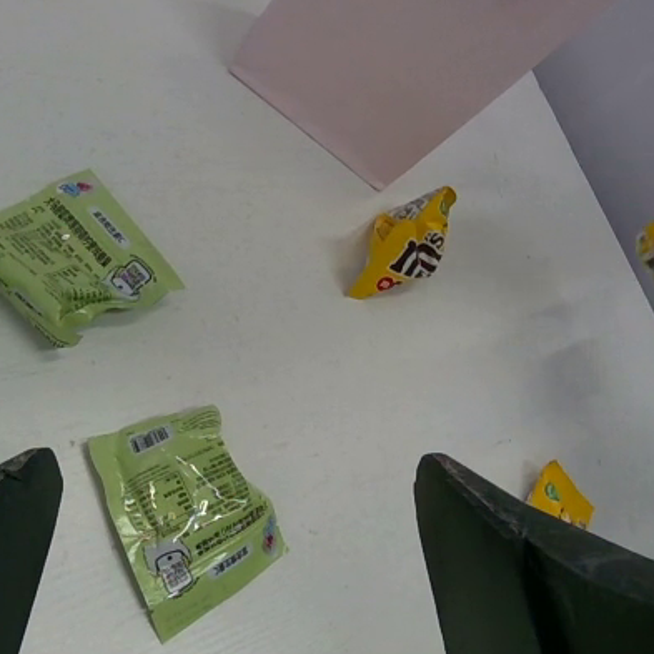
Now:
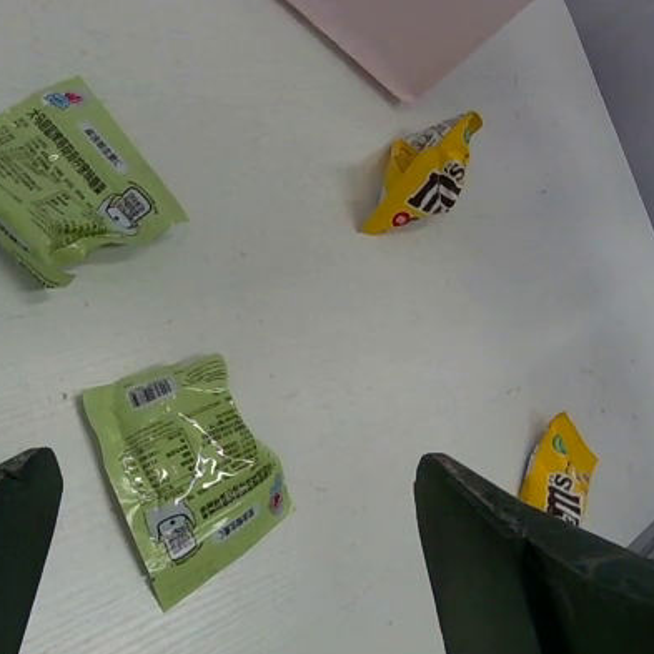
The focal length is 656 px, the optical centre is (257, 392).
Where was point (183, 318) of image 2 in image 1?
[181, 374]
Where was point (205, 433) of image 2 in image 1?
[200, 475]
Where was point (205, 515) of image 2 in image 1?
[200, 551]
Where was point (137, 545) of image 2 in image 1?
[136, 578]
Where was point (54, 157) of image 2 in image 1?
[66, 236]
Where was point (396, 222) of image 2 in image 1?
[381, 286]
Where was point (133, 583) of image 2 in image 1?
[133, 615]
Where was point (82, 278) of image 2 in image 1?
[89, 339]
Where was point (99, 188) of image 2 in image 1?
[105, 262]
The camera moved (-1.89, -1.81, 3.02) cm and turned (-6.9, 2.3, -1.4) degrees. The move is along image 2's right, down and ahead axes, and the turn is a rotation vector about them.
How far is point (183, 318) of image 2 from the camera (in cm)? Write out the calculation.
Same point in image 1: (181, 374)
Lens distortion: small
Corrected for the turn = (181, 374) rotated by (6.9, -2.3, 1.4) degrees = (155, 292)
Shift in x = 155 - 183 = -28 px
Pixels from centre = 155 - 257 = -102 px
Depth = (focal length * move right - pixels from centre * move ahead) / shift = (656 * (-1.89) - (-102) * 3.02) / (-28) = (-1239.84 - (-308.04)) / (-28) = -931.8 / (-28) = 33.3 cm
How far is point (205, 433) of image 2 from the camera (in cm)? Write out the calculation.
Same point in image 1: (200, 475)
Lens distortion: small
Corrected for the turn = (200, 475) rotated by (6.9, -2.3, 1.4) degrees = (173, 394)
Shift in y = 394 - 433 = -39 px
Pixels from centre = 394 - 392 = 2 px
Depth = (focal length * move down - pixels from centre * move ahead) / shift = (656 * (-1.81) - 2 * 3.02) / (-39) = (-1187.36 - 6.04) / (-39) = -1193.4 / (-39) = 30.6 cm
